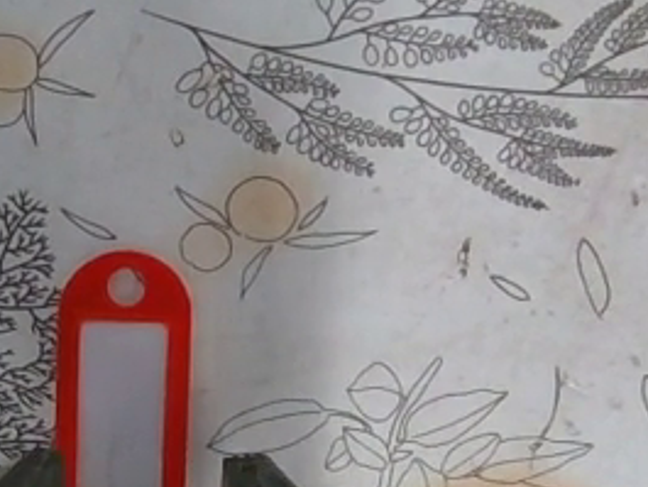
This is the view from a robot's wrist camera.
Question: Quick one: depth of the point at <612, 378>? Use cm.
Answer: 16.7 centimeters, roughly.

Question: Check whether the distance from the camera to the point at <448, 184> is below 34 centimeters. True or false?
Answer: True

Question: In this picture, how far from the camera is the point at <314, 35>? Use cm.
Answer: The depth is 15.8 centimeters.

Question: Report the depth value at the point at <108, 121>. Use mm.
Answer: The point at <108, 121> sits about 154 millimeters away.

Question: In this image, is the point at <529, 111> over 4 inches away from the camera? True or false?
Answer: True

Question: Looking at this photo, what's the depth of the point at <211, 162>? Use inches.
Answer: The camera is 6.2 inches from the point at <211, 162>.

